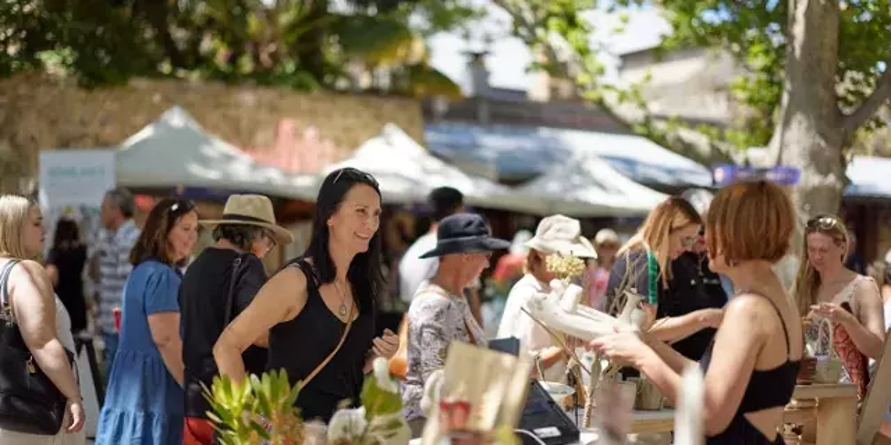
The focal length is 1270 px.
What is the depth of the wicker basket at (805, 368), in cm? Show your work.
Endpoints: (810, 356), (804, 384)
True size ≈ 11.7 cm
Size in the image = √((810 - 804)² + (384 - 356)²) = 29 px
Depth = focal length · true size / size in the image = 1270 · 11.7 / 29 = 512.4 cm
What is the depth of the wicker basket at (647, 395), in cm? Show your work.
Endpoints: (645, 377), (645, 410)
True size ≈ 12.1 cm
Size in the image = 410 - 377 = 33 px
Depth = focal length · true size / size in the image = 1270 · 12.1 / 33 = 465.7 cm
